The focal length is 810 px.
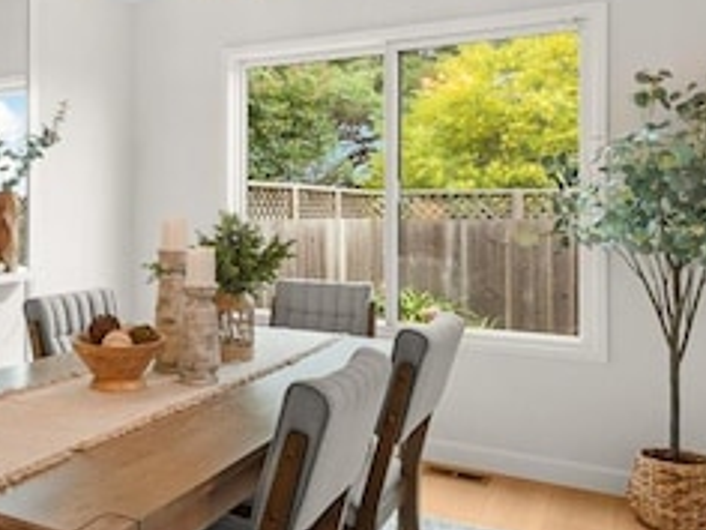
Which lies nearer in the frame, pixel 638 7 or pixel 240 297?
pixel 240 297

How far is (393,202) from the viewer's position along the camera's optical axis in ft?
13.7

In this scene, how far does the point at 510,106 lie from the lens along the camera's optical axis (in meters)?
3.96

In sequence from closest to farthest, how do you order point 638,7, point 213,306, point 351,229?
point 213,306 < point 638,7 < point 351,229

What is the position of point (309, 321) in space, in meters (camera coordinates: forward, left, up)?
(3.24, 0.20, -0.21)

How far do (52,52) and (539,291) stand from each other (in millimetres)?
2586

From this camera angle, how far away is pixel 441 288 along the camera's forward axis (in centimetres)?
416

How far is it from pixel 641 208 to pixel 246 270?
5.26 feet

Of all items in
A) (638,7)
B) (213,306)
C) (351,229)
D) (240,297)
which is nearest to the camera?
(213,306)

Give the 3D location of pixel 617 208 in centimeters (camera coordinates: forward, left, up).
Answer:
(332, -93, 23)

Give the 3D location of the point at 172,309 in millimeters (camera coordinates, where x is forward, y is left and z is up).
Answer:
(2221, 512, -123)

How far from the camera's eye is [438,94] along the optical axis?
4.07m

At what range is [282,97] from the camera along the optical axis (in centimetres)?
439

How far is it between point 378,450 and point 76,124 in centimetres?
277

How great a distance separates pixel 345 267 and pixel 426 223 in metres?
0.49

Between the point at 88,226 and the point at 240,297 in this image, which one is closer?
the point at 240,297

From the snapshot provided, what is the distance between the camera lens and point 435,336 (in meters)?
2.10

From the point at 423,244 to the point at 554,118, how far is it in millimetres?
826

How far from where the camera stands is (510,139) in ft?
13.1

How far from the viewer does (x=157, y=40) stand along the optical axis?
4.48 meters

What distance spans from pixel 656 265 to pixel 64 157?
2731 mm

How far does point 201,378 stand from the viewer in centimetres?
215
